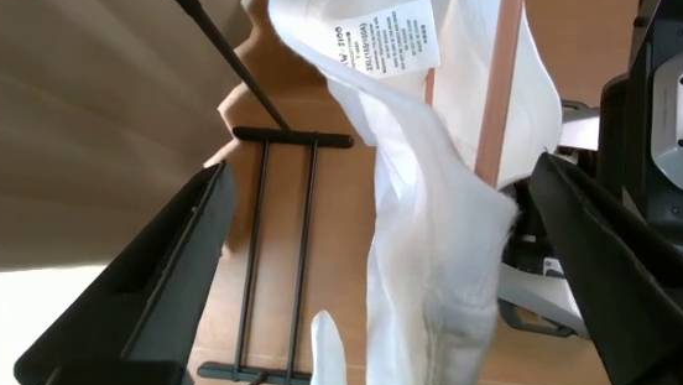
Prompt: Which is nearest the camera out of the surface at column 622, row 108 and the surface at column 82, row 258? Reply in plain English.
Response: Closer: the surface at column 622, row 108

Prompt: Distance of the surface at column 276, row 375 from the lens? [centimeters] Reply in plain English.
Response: Roughly 121.5 cm.

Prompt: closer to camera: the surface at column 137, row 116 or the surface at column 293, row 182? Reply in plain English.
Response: The surface at column 137, row 116.

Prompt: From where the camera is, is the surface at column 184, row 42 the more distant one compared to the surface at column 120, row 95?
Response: yes

